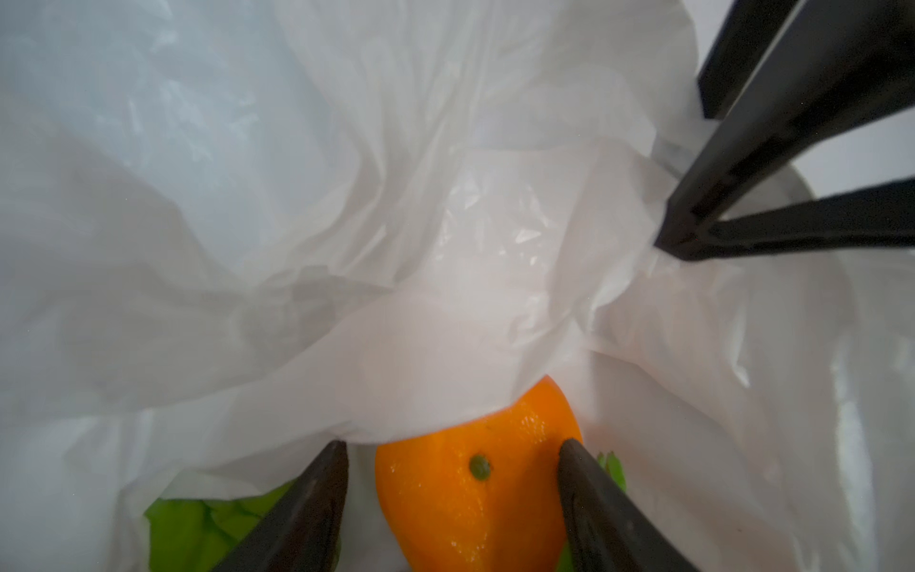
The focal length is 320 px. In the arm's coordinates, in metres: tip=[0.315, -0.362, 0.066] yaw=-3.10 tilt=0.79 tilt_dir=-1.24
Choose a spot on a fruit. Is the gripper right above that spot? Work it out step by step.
Fruit: at (468, 489)
Spot straight below the gripper: (450, 463)
Gap right in the picture ≈ 0.005 m
Gap up in the picture ≈ -0.006 m
Picture right, in the arm's axes = (cos(yaw), sin(yaw)) = (cos(-3.10), sin(-3.10)) = (-0.999, -0.042)
Picture up, in the arm's axes = (-sin(yaw), cos(yaw)) = (0.042, -0.999)
Move = gap right · picture right + gap up · picture up = 0.005 · (-0.999, -0.042) + (-0.006) · (0.042, -0.999) = (-0.005, 0.006) m
Target = tip + move = (0.315, -0.362) + (-0.005, 0.006) = (0.310, -0.356) m
Length of the move = √((-0.005)² + 0.006²) = 0.008 m
Lined up (within 0.02 m)? 0.008 < 0.02, so yes
